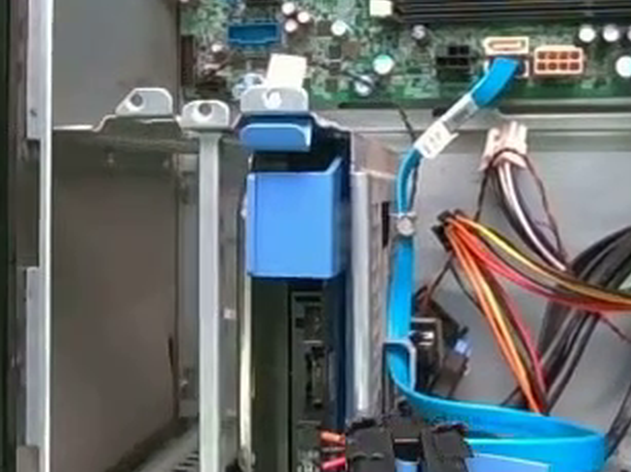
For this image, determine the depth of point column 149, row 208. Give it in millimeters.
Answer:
around 329 mm
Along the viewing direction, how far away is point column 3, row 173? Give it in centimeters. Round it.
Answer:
around 20 cm
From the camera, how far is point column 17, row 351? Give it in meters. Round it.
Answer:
around 0.20 m
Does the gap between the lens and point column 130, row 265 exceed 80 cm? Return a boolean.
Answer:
false
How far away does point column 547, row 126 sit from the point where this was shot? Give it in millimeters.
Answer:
around 331 mm
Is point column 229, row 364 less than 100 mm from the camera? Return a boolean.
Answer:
false
